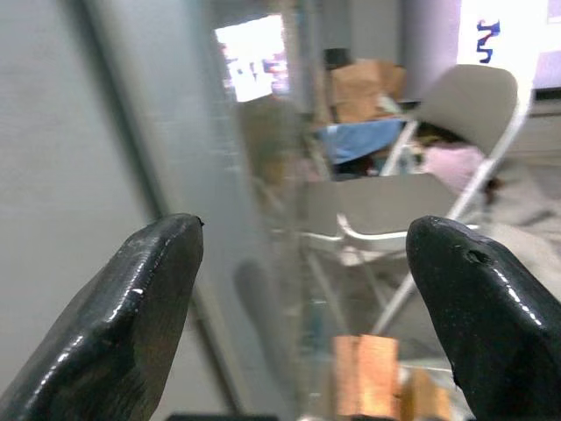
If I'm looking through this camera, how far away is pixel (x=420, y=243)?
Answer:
Roughly 9.7 cm
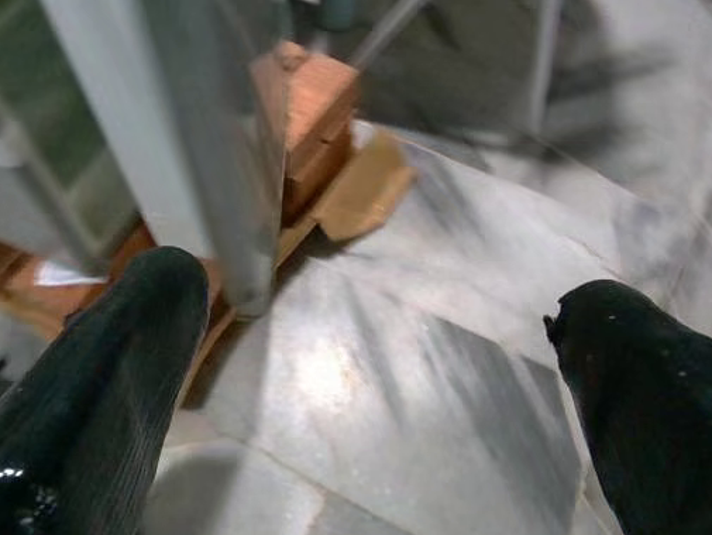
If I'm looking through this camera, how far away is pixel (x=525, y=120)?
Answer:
Roughly 108.7 cm
